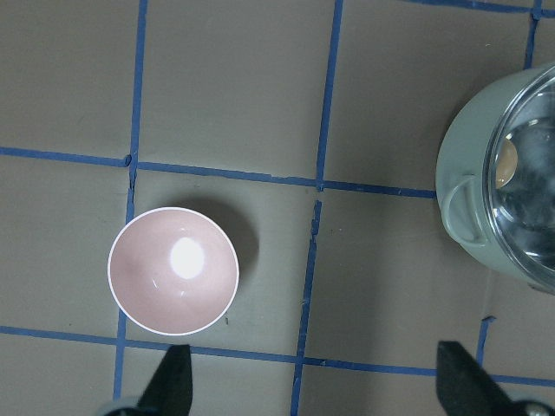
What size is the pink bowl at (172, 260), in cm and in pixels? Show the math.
Physical size: about 14.7 cm
Opposite edges: (107, 271), (238, 271)
Apparent size = 238 - 107 = 131 px
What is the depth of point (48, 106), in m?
0.506
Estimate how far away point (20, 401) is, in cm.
54.5
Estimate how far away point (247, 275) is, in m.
0.527
